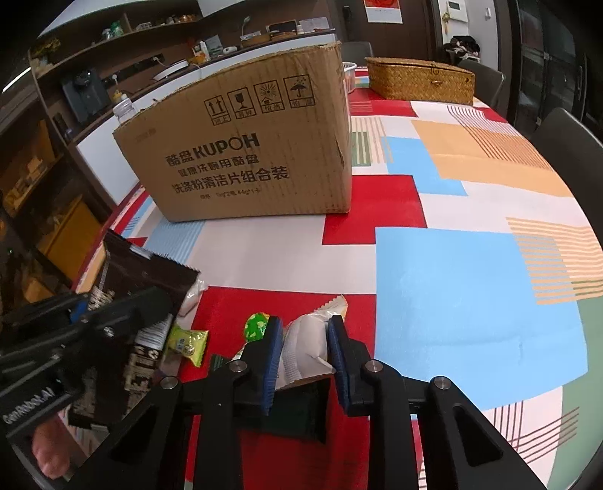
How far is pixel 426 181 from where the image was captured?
0.224 meters

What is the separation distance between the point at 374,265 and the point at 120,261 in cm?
17.2

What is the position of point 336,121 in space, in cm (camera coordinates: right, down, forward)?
(2.2, -9.5, 13.9)

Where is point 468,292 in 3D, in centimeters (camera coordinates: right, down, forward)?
(12.5, 2.5, 14.5)

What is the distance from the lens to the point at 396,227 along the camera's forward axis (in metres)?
0.195

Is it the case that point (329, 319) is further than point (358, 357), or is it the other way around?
point (329, 319)

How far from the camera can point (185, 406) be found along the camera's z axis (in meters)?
0.060

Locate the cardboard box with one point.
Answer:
[241, 151]

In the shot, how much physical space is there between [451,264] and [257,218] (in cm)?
19.1

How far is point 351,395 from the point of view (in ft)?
0.219

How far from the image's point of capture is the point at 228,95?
0.127m

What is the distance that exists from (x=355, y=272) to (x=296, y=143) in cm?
10.8

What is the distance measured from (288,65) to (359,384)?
0.556 ft

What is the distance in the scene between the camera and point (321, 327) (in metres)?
0.114

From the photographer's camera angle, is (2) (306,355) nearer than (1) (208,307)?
Yes

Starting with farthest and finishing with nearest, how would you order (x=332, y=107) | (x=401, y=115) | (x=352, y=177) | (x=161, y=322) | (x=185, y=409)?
(x=401, y=115) → (x=352, y=177) → (x=332, y=107) → (x=161, y=322) → (x=185, y=409)

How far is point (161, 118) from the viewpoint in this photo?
0.143 m

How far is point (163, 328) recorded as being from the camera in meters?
0.107
